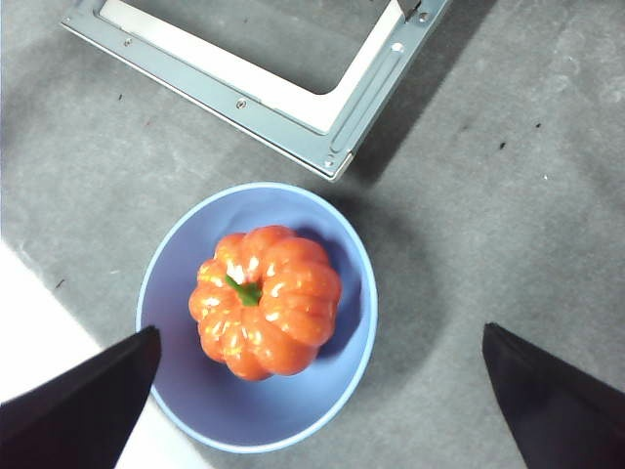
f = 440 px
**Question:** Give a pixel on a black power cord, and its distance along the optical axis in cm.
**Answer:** Can't see any black power cord.

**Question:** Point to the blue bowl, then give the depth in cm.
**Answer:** (243,409), 24.2 centimetres

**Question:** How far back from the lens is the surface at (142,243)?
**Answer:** 32.5 centimetres.

